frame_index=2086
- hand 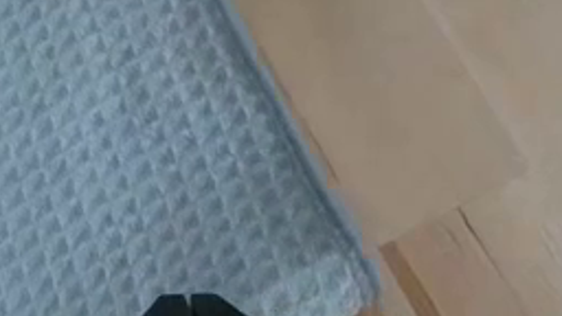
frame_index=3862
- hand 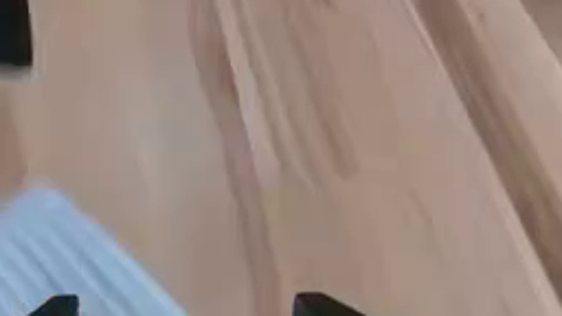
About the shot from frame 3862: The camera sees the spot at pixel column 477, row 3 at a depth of 34.9 cm.
